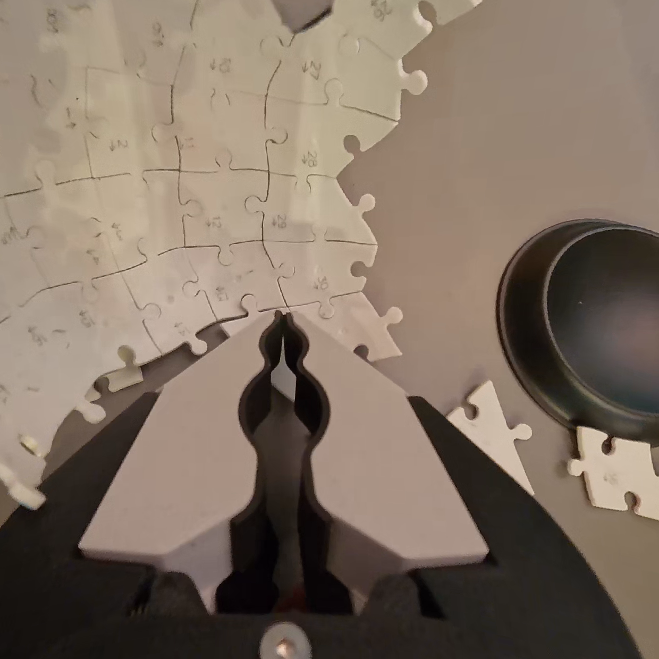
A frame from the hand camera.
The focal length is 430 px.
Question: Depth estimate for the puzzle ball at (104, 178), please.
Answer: 11.8 centimetres

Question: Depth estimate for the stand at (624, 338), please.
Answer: 16.5 centimetres

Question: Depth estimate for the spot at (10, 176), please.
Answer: 9.4 centimetres

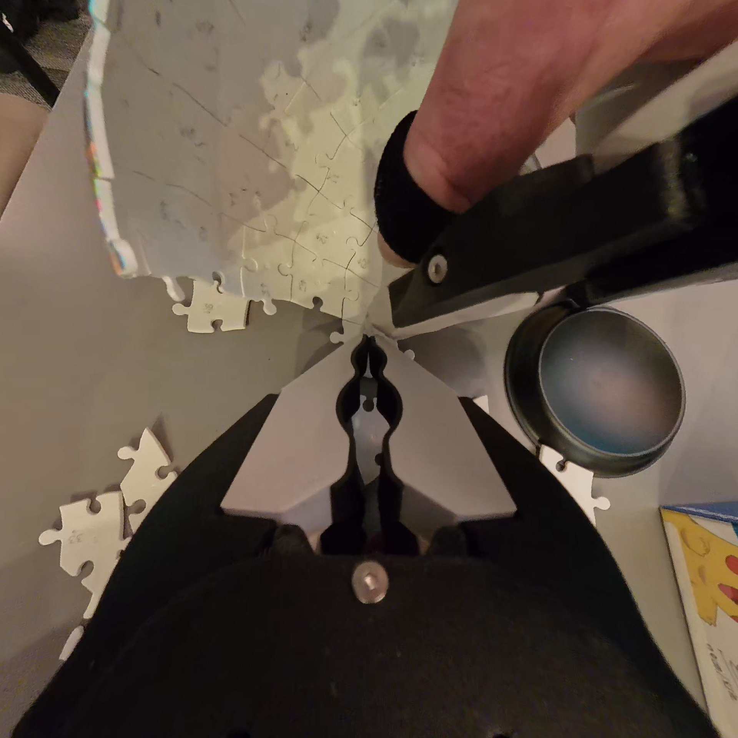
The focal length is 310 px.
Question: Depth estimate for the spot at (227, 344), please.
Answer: 15.0 centimetres

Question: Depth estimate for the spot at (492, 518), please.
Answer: 6.3 centimetres

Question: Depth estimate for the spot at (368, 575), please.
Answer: 5.2 centimetres

